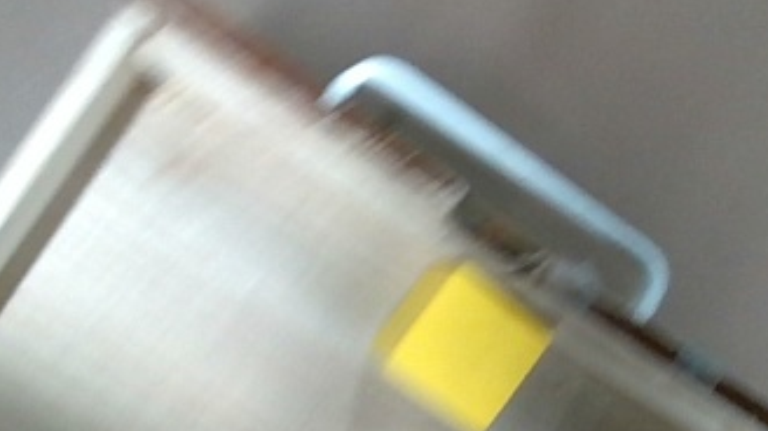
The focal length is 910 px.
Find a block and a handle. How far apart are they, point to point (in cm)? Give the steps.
Block: at (462, 347), depth ≈ 36.8 cm
Handle: at (513, 176), depth ≈ 38.3 cm
Difference across the image ≈ 7.4 cm
Depth difference = 38.3 - 36.8 = 1.5 cm
Total distance = sqrt(difference across the image^2 + depth difference^2) = sqrt(7.4^2 + 1.5^2) = 7.6 cm
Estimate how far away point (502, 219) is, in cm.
35.8
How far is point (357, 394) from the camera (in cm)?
39.8
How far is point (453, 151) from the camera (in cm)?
38.8
